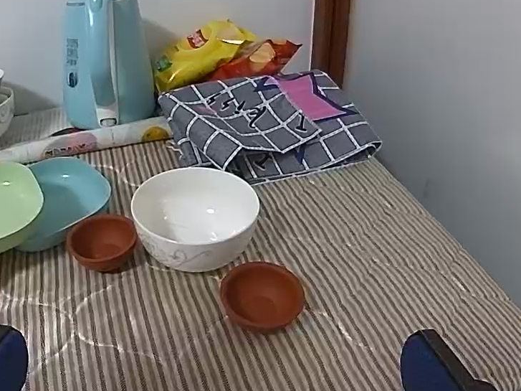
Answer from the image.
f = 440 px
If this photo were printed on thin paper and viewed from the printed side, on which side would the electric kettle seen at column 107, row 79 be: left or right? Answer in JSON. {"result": "left"}
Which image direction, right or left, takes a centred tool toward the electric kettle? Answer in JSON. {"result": "left"}
